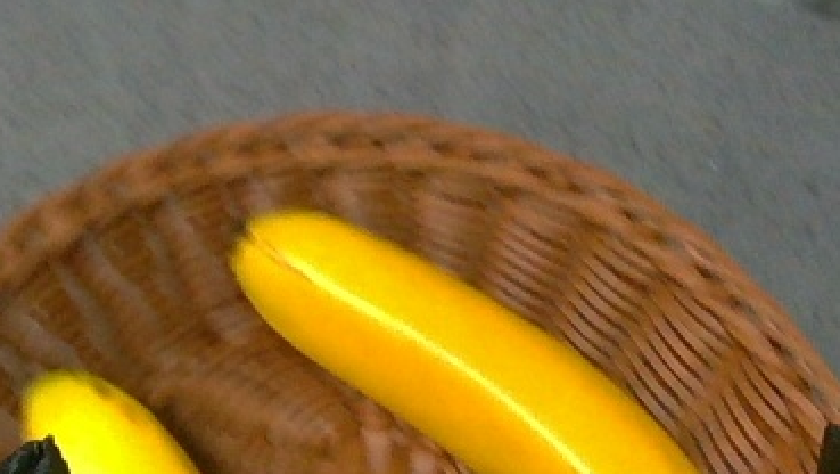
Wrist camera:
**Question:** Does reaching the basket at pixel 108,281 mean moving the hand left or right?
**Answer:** left

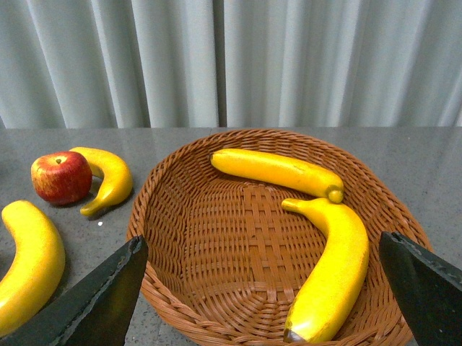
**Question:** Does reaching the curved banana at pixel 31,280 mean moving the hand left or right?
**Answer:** left

